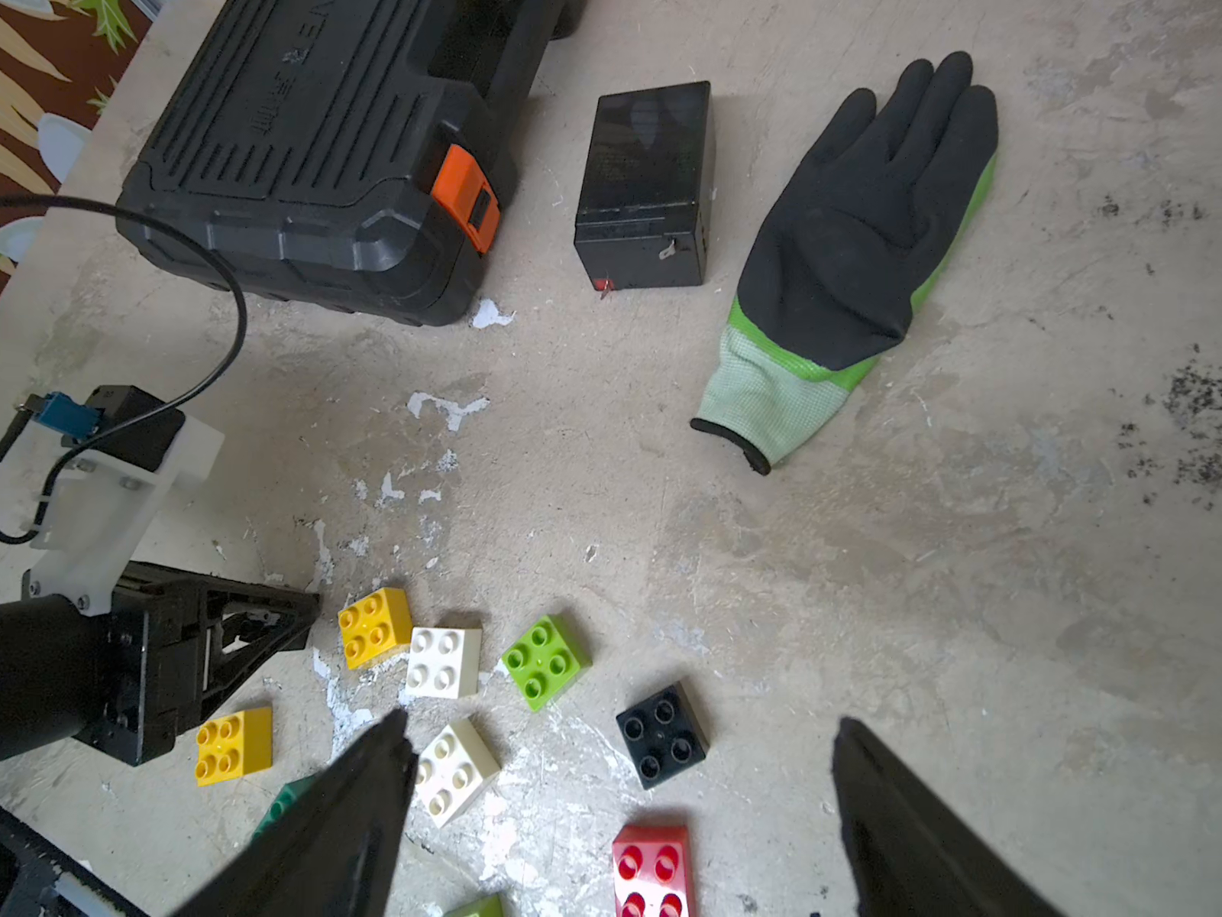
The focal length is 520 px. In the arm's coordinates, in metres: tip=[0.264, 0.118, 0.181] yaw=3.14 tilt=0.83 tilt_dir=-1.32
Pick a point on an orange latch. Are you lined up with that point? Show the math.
Orange latch: pixel (465, 198)
Where the gripper would land if lowered vertically: (706, 689)
Error right in the image ≈ -0.126 m
Error up in the image ≈ 0.259 m
Image right, in the arm's axes = (cos(yaw), sin(yaw)) = (cos(3.14), sin(3.14)) = (-1.000, 0.002)
Image up, in the arm's axes = (-sin(yaw), cos(yaw)) = (-0.002, -1.000)
Move = error right × image right + error up × image up = -0.126 × (-1.000, 0.002) + 0.259 × (-0.002, -1.000) = (0.125, -0.259) m
Target = tip + move = (0.264, 0.118) + (0.125, -0.259) = (0.389, -0.141) m
Length of the move = √(0.125² + (-0.259)²) = 0.288 m
Lined up (within 0.02 m)? 0.288 ≥ 0.02, so no
